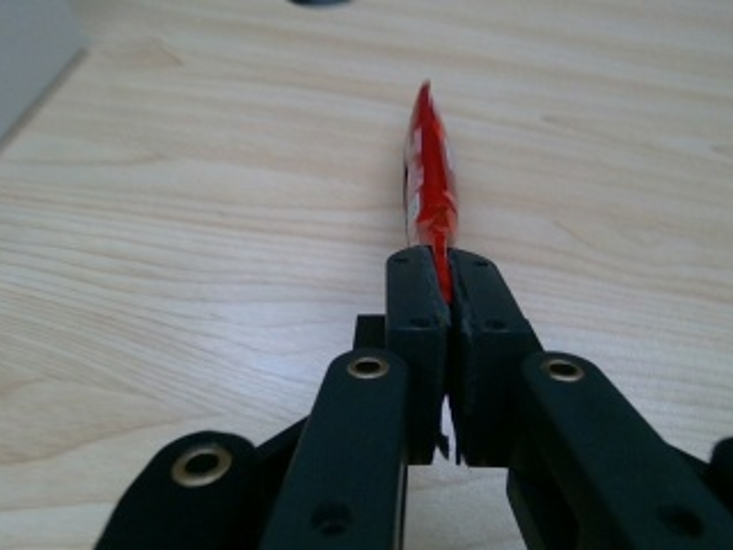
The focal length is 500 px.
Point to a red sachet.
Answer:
[429, 173]

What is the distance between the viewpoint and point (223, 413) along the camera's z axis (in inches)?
5.77

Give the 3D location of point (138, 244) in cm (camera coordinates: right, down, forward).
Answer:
(-8.1, -1.1, 18.1)

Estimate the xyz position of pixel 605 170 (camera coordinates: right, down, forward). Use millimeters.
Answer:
(101, -44, 204)

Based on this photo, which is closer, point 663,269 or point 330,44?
point 663,269

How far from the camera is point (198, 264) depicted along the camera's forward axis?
176mm

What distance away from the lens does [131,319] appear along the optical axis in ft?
0.54

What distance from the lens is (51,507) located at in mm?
133

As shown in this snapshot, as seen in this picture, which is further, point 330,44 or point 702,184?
point 330,44

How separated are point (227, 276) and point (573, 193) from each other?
137 millimetres

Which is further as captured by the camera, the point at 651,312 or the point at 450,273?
the point at 651,312

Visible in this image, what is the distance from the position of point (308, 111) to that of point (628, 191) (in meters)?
0.14

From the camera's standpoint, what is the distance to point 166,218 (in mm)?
188

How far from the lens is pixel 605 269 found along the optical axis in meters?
0.18

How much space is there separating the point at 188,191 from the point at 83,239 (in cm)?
4.0

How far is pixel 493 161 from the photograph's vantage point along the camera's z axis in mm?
206

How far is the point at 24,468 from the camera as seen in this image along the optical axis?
13.9cm

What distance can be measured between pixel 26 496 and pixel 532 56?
26.9 cm
